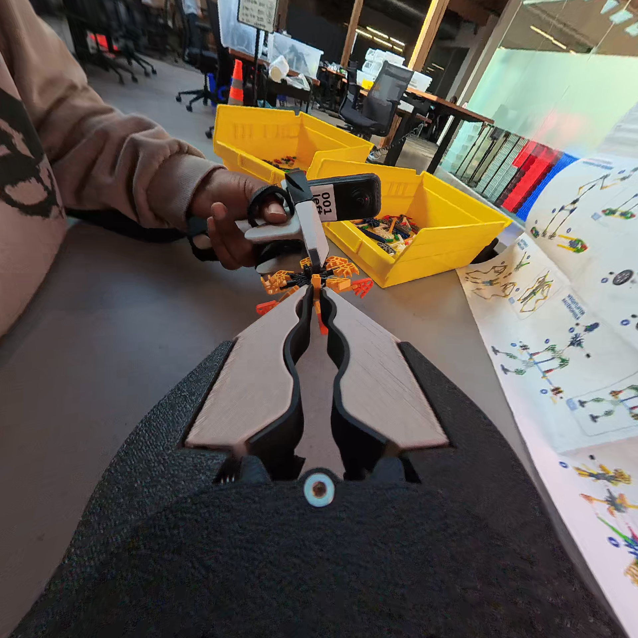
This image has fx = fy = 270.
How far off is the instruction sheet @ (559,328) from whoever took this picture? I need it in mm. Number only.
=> 336
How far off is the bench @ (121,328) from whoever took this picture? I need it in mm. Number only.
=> 229
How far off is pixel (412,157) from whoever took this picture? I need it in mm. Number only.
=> 4774
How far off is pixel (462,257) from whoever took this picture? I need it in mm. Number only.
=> 481
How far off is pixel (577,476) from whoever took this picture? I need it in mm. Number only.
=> 245
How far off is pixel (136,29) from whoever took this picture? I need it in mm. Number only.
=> 3505
